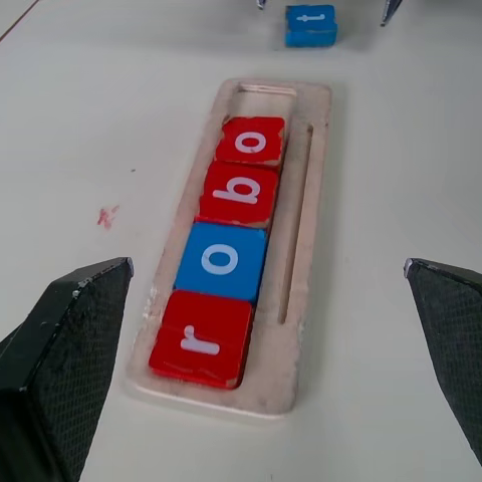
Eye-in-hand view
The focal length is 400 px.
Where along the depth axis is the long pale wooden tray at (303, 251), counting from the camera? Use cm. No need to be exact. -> 16 centimeters
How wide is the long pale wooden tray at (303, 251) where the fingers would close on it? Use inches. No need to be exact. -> 2 inches
